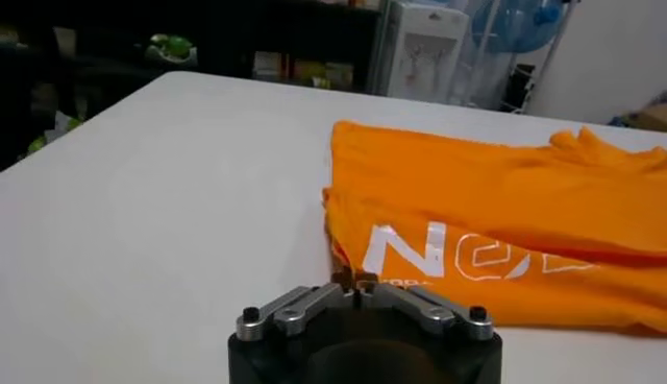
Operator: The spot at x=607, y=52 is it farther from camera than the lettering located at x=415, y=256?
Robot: yes
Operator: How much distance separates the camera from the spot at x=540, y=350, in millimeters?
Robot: approximately 212 mm
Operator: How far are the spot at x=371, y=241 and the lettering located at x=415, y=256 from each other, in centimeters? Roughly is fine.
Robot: approximately 4 cm
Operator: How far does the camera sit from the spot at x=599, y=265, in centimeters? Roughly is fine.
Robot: approximately 27 cm
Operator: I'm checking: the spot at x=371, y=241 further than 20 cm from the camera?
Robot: yes
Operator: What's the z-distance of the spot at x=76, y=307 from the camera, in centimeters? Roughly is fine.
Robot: approximately 20 cm
